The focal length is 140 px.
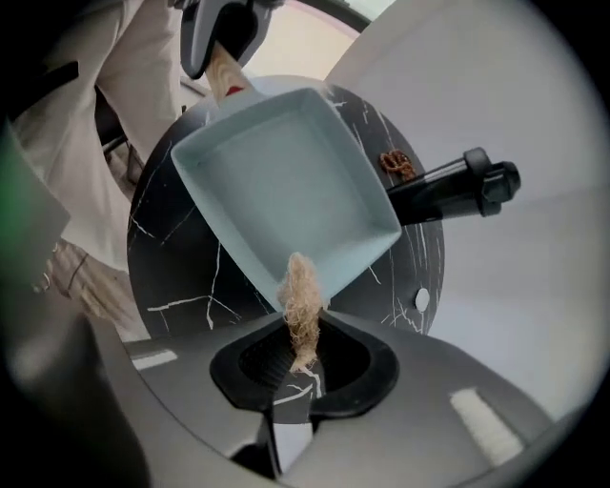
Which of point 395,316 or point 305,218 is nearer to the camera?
point 305,218

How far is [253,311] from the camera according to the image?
14.2 centimetres

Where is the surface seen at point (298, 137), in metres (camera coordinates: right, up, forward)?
(-0.009, 0.121, 0.147)

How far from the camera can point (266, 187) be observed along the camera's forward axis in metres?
0.14

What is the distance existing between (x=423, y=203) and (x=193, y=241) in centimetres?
28.9

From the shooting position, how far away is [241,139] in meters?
0.13

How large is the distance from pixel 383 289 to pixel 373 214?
0.483 ft

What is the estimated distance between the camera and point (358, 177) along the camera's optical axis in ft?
0.50

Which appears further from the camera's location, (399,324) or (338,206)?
(399,324)

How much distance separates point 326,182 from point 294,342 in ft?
0.54

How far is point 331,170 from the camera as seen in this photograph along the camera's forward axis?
0.17 meters

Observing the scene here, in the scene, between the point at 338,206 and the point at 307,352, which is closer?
the point at 307,352

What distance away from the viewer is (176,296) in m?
0.11

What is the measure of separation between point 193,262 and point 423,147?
2.635 feet

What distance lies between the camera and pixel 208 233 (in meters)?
0.13

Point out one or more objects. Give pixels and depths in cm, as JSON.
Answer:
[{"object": "small white disc", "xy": [421, 301], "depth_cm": 27.9}, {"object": "pan", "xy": [285, 186], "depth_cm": 15.2}]

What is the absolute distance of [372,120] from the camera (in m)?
0.30

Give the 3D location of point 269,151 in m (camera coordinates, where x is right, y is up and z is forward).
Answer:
(-0.041, 0.099, 0.140)
